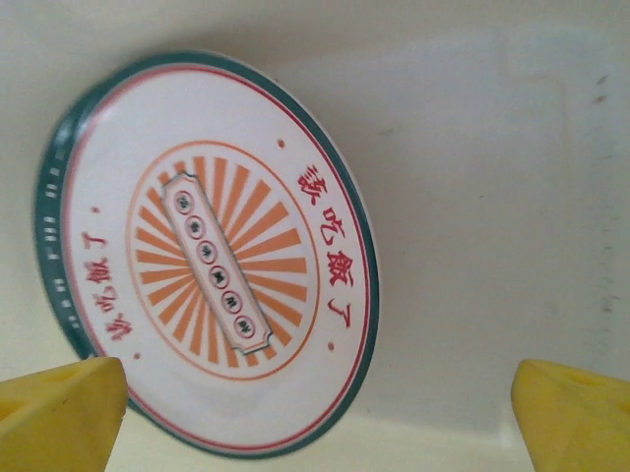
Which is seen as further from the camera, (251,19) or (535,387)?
(251,19)

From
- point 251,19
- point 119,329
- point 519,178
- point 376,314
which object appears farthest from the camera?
point 119,329

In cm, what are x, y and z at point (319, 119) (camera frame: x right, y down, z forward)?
(0.0, -5.5, 18.7)

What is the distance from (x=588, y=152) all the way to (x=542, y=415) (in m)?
0.12

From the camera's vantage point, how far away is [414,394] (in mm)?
195

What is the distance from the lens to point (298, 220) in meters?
0.15

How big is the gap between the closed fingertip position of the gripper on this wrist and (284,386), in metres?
0.08

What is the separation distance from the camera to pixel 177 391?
0.20m

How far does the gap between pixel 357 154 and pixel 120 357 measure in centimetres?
16.4

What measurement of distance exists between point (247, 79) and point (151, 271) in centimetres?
10.9

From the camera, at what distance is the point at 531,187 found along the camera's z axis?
0.16 meters

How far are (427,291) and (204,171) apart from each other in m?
0.12

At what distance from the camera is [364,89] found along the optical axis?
0.18 m

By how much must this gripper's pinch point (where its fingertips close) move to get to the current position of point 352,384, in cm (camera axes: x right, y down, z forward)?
(1.3, 2.3, 5.4)

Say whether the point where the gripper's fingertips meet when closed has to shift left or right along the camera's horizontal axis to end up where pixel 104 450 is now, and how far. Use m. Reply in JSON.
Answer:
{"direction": "left", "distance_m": 0.049}

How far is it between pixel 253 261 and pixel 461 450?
0.14 meters

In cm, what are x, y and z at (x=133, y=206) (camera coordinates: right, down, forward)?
(-9.1, -1.3, 18.7)

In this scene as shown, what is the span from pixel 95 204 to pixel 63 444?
0.15m

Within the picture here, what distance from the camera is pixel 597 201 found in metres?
0.15

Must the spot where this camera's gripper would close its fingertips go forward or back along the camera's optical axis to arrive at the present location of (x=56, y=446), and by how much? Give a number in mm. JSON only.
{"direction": "back", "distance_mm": 23}

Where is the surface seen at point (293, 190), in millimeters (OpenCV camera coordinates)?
(-9, -16, 145)

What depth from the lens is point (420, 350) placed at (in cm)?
19.1

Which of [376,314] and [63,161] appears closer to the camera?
[376,314]

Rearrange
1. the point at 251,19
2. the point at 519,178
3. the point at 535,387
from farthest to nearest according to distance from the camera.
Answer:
1. the point at 251,19
2. the point at 519,178
3. the point at 535,387

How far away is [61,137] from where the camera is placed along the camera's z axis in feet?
0.63

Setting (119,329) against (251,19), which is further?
(119,329)

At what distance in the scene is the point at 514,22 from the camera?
0.15m
